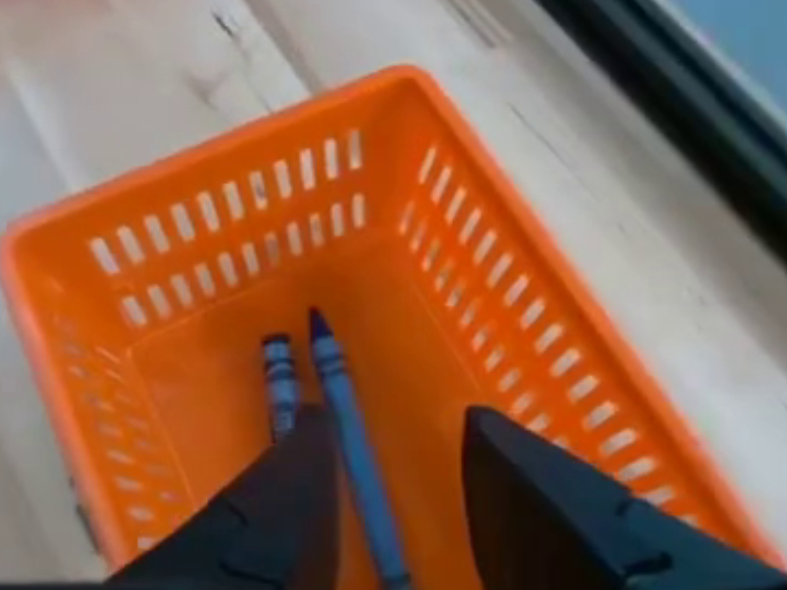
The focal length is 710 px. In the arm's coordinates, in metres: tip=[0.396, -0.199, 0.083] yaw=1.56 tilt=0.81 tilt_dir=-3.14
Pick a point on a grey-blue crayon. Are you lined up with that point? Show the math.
Grey-blue crayon: pixel (366, 481)
Going straight down, the gripper lands at: (387, 524)
Error right in the picture ~ -0.005 m
Error up in the picture ~ 0.011 m
Picture right, in the arm's axes = (cos(yaw), sin(yaw)) = (cos(1.56), sin(1.56)) = (0.011, 1.000)
Picture up, in the arm's axes = (-sin(yaw), cos(yaw)) = (-1.000, 0.011)
Move = error right * picture right + error up * picture up = -0.005 * (0.011, 1.000) + 0.011 * (-1.000, 0.011) = (-0.011, -0.005) m
Target = tip + move = (0.396, -0.199) + (-0.011, -0.005) = (0.385, -0.204) m
Distance to move = sqrt((-0.011)**2 + (-0.005)**2) = 0.012 m
Lined up (within 0.02 m)? 0.012 < 0.02, so yes
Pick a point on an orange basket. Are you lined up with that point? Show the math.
Orange basket: pixel (346, 208)
Going straight down, the gripper lands at: (387, 524)
Error right in the picture ~ -0.011 m
Error up in the picture ~ 0.084 m
Picture right, in the arm's axes = (cos(yaw), sin(yaw)) = (cos(1.56), sin(1.56)) = (0.011, 1.000)
Picture up, in the arm's axes = (-sin(yaw), cos(yaw)) = (-1.000, 0.011)
Move = error right * picture right + error up * picture up = -0.011 * (0.011, 1.000) + 0.084 * (-1.000, 0.011) = (-0.084, -0.010) m
Target = tip + move = (0.396, -0.199) + (-0.084, -0.010) = (0.312, -0.209) m
Distance to move = sqrt((-0.084)**2 + (-0.010)**2) = 0.085 m
Lined up (within 0.02 m)? 0.085 >= 0.02, so no
